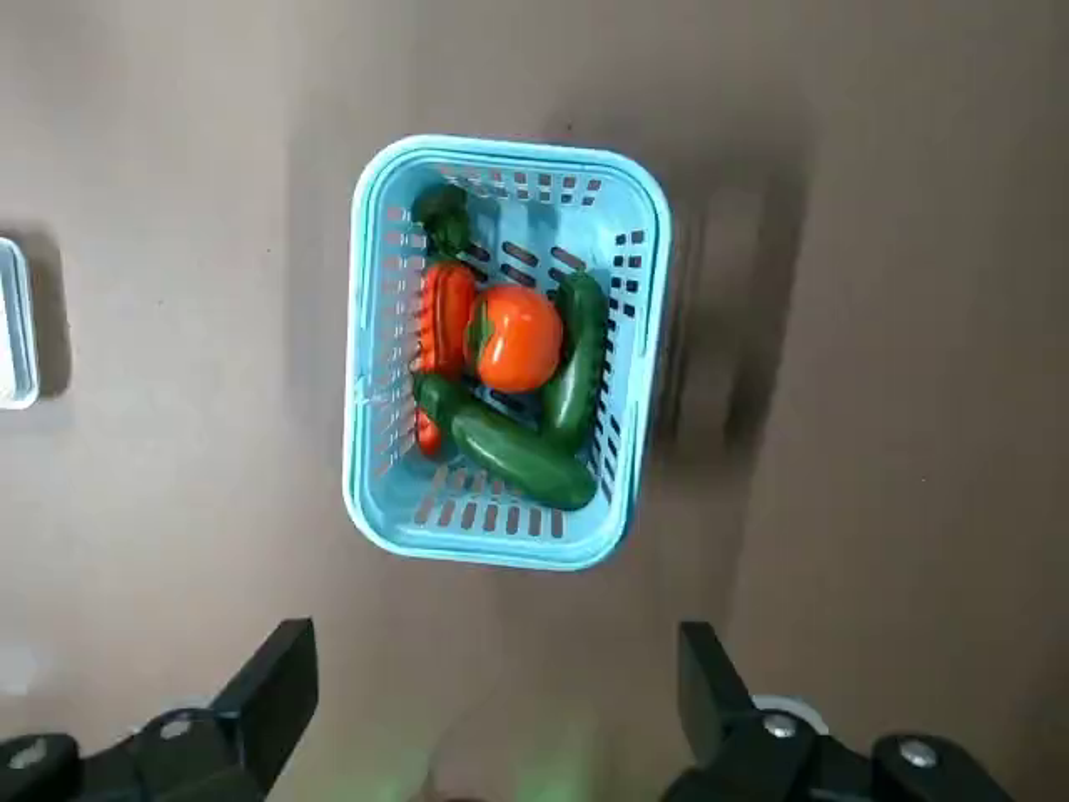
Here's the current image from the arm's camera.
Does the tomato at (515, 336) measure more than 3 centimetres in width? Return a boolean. true
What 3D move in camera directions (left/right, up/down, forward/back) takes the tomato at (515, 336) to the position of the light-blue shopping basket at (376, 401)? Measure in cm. left 9.5 centimetres, down 4.8 centimetres, back 2.9 centimetres
